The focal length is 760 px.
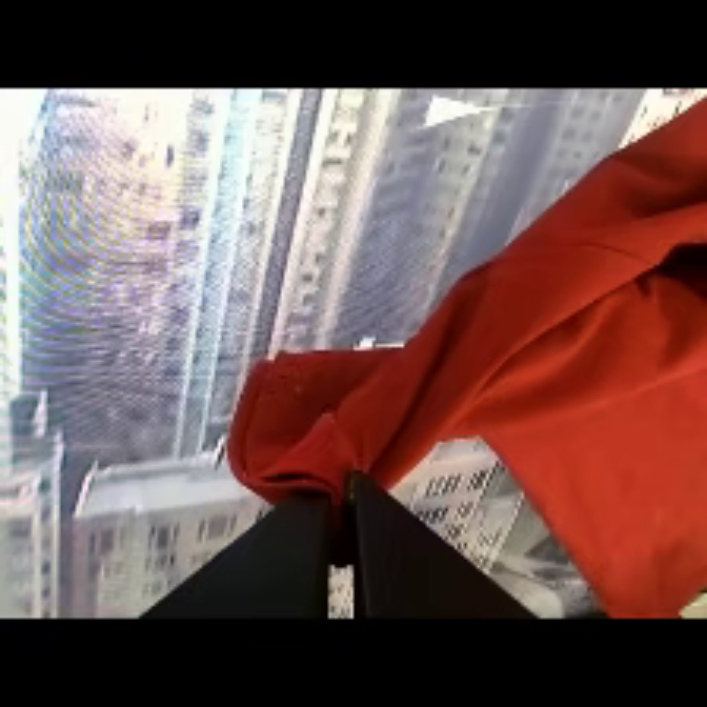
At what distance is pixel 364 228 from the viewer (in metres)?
0.226

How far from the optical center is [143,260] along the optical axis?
0.203m

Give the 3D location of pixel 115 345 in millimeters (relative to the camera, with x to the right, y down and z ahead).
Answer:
(-61, -6, 216)

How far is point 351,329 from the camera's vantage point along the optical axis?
0.250 m

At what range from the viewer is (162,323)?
218 mm

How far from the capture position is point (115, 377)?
22.3cm

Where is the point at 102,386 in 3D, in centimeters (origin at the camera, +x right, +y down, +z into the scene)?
(-6.7, 0.6, 22.3)

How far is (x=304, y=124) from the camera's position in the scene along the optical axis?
0.198 meters

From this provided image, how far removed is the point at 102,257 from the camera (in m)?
0.197

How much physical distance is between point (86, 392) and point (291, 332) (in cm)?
6.5

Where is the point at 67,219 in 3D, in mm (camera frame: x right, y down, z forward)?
(-65, -36, 187)

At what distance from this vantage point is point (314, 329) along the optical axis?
243 mm

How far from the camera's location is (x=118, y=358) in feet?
0.720
